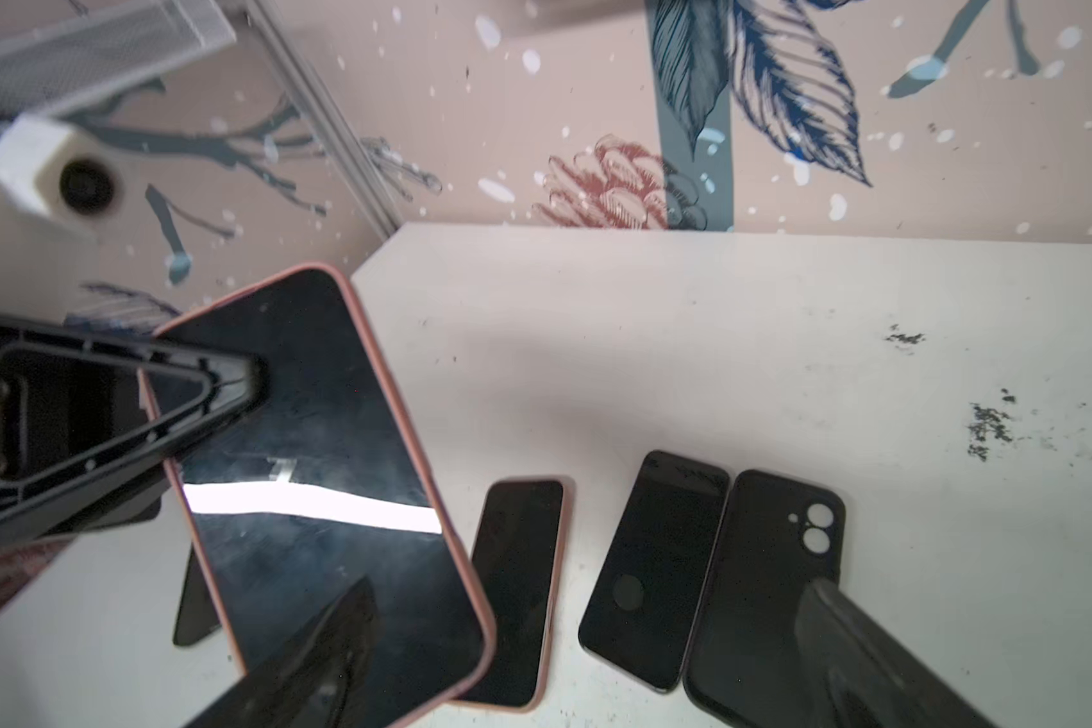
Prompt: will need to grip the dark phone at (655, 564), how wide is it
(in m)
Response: Roughly 0.070 m.

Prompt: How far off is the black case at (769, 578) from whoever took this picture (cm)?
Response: Roughly 28.7 cm.

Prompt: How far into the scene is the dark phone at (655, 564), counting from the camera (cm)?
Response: Roughly 30.9 cm.

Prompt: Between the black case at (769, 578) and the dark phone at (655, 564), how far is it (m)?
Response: Roughly 0.076 m.

